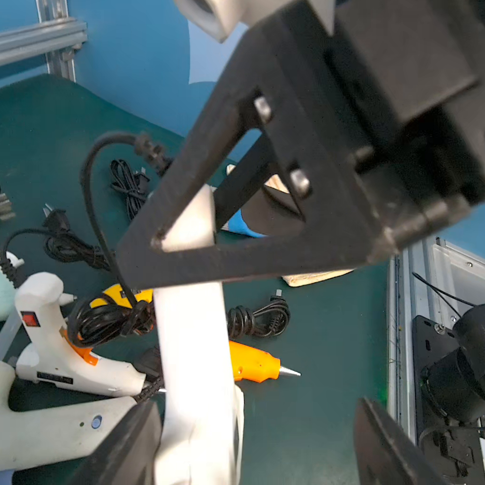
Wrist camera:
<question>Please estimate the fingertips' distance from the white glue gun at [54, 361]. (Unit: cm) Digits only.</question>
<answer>23.3</answer>
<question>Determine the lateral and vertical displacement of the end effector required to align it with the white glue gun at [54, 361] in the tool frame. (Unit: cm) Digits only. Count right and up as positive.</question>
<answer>[-16.4, -11.7]</answer>
